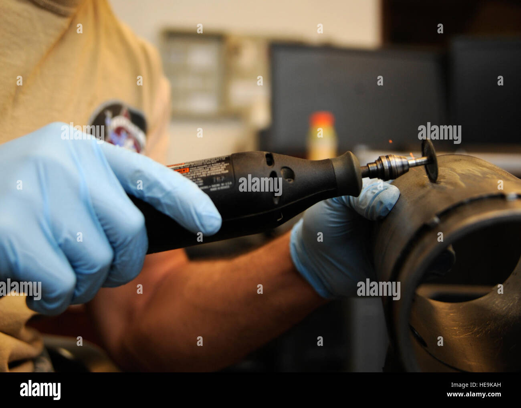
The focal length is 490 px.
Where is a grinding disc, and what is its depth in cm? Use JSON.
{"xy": [432, 160], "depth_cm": 26.2}
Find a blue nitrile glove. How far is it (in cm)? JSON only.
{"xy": [340, 239], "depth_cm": 33.7}
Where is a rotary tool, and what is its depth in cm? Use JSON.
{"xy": [271, 190], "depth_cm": 27.1}
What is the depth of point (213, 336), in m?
0.389
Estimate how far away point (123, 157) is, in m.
0.289
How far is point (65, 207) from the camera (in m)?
0.269
